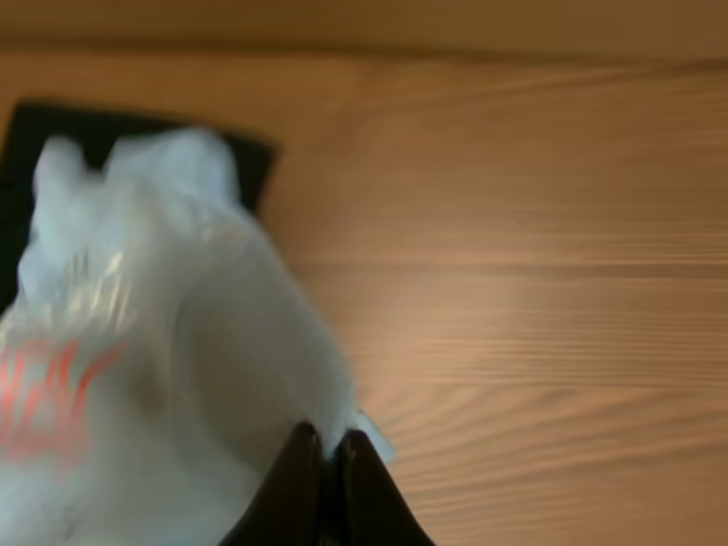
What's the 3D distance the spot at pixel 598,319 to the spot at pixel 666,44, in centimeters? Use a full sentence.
A string stretched from the spot at pixel 598,319 to the spot at pixel 666,44 would measure 21.0 centimetres.
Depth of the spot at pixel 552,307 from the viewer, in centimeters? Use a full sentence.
The spot at pixel 552,307 has a depth from the camera of 38.3 centimetres.
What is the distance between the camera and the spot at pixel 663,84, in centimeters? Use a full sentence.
In this image, the depth of the spot at pixel 663,84 is roughly 41.7 centimetres.
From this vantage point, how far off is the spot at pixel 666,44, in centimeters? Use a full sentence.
Relative to the camera, the spot at pixel 666,44 sits at a depth of 37.6 centimetres.
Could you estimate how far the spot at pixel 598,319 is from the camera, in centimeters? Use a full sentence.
The distance from the camera to the spot at pixel 598,319 comes out to 38.5 centimetres.
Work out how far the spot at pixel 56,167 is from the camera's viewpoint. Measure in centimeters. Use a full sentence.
From the viewpoint of this photo, the spot at pixel 56,167 is 34.9 centimetres away.
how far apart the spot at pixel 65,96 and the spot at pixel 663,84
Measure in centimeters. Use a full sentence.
The spot at pixel 663,84 lies at a distance from the spot at pixel 65,96 of about 48.4 centimetres.
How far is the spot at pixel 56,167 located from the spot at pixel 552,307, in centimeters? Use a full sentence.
The estimated distance from the spot at pixel 552,307 to the spot at pixel 56,167 is 38.6 centimetres.
